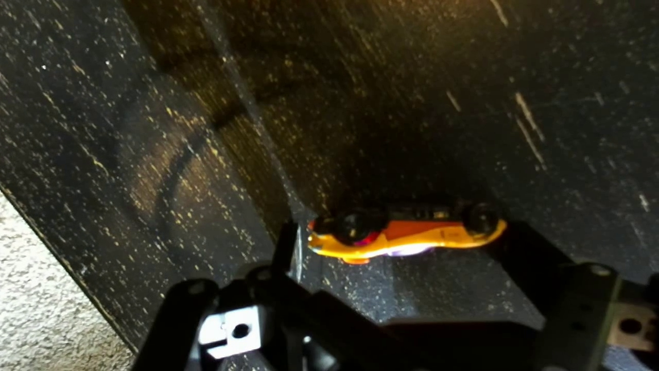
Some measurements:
Input: What's your best estimate of how long the toy car is, in centimetres?
Output: 7.6
Input: How wide is the toy car, for grasping purposes, in centimetres?
Output: 1.8
Input: please estimate depth for the toy car
(in centimetres)
Output: 13.6
